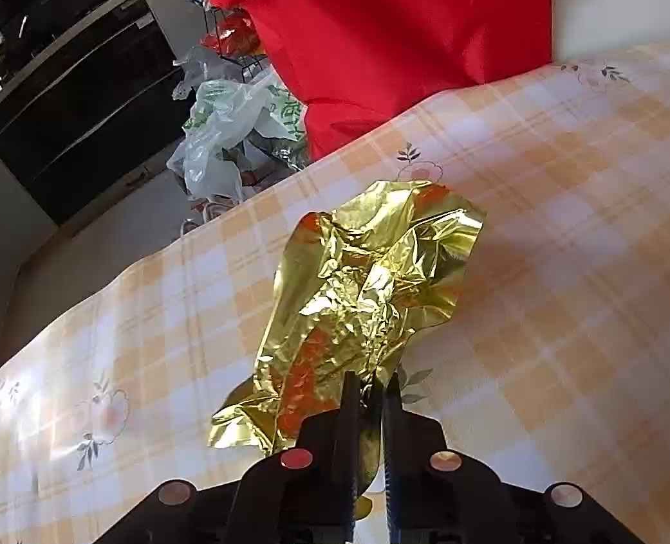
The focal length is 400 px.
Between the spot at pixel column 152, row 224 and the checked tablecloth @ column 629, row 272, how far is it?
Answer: 56.8in
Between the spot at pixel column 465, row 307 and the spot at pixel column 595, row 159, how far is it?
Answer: 5.6in
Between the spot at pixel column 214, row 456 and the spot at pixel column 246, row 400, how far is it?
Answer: 1.5in
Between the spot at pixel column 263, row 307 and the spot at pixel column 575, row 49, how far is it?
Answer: 14.2in
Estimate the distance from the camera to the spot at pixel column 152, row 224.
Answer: 52.6in
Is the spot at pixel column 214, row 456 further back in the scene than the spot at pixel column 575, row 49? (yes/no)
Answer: no
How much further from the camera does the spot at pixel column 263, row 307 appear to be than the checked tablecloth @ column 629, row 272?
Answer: 2.7in
